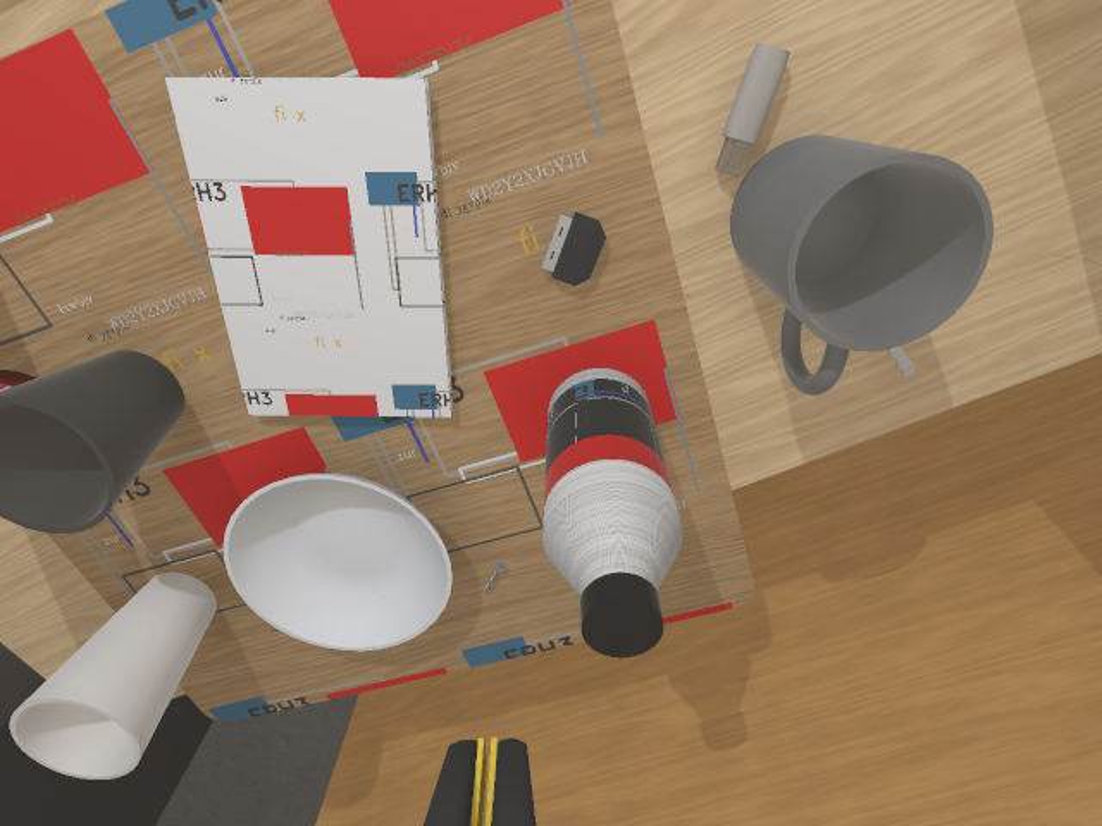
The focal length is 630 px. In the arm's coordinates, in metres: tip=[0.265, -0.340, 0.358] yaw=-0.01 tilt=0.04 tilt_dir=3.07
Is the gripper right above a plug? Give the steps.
Plug: pixel (574, 248)
Going straight down, the gripper lands at: (541, 277)
Error right in the picture ≈ 0.018 m
Error up in the picture ≈ 0.017 m
Picture right, in the arm's axes = (cos(yaw), sin(yaw)) = (cos(-0.01), sin(-0.01)) = (1.000, -0.010)
Picture up, in the arm's axes = (-sin(yaw), cos(yaw)) = (0.010, 1.000)
Move = error right × picture right + error up × picture up = 0.018 × (1.000, -0.010) + 0.017 × (0.010, 1.000) = (0.018, 0.017) m
New position = tip + move = (0.265, -0.340) + (0.018, 0.017) = (0.283, -0.323) m
Length of the move = √(0.018² + 0.017²) = 0.025 m
Lined up (within 0.02 m)? 0.025 ≥ 0.02, so no
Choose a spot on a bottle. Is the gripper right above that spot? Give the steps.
Bottle: pixel (610, 508)
Going straight down, the gripper lands at: (541, 277)
Error right in the picture ≈ 0.030 m
Error up in the picture ≈ -0.060 m
Picture right, in the arm's axes = (cos(yaw), sin(yaw)) = (cos(-0.01), sin(-0.01)) = (1.000, -0.010)
Picture up, in the arm's axes = (-sin(yaw), cos(yaw)) = (0.010, 1.000)
Move = error right × picture right + error up × picture up = 0.030 × (1.000, -0.010) + (-0.060) × (0.010, 1.000) = (0.029, -0.060) m
New position = tip + move = (0.265, -0.340) + (0.029, -0.060) = (0.294, -0.400) m
Length of the move = √(0.029² + (-0.060)²) = 0.067 m
Lined up (within 0.02 m)? 0.067 ≥ 0.02, so no
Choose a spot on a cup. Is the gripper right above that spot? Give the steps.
Cup: pixel (59, 462)
Going straight down, the gripper lands at: (541, 277)
Error right in the picture ≈ -0.265 m
Error up in the picture ≈ -0.086 m
Picture right, in the arm's axes = (cos(yaw), sin(yaw)) = (cos(-0.01), sin(-0.01)) = (1.000, -0.010)
Picture up, in the arm's axes = (-sin(yaw), cos(yaw)) = (0.010, 1.000)
Move = error right × picture right + error up × picture up = -0.265 × (1.000, -0.010) + (-0.086) × (0.010, 1.000) = (-0.266, -0.083) m
New position = tip + move = (0.265, -0.340) + (-0.266, -0.083) = (-0.001, -0.423) m
Length of the move = √((-0.266)² + (-0.083)²) = 0.279 m
Lined up (within 0.02 m)? 0.279 ≥ 0.02, so no
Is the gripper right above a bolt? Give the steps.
Bolt: pixel (498, 570)
Going straight down, the gripper lands at: (541, 277)
Error right in the picture ≈ -0.035 m
Error up in the picture ≈ -0.199 m
Picture right, in the arm's axes = (cos(yaw), sin(yaw)) = (cos(-0.01), sin(-0.01)) = (1.000, -0.010)
Picture up, in the arm's axes = (-sin(yaw), cos(yaw)) = (0.010, 1.000)
Move = error right × picture right + error up × picture up = -0.035 × (1.000, -0.010) + (-0.199) × (0.010, 1.000) = (-0.037, -0.199) m
New position = tip + move = (0.265, -0.340) + (-0.037, -0.199) = (0.228, -0.539) m
Length of the move = √((-0.037)² + (-0.199)²) = 0.202 m
Lined up (within 0.02 m)? 0.202 ≥ 0.02, so no
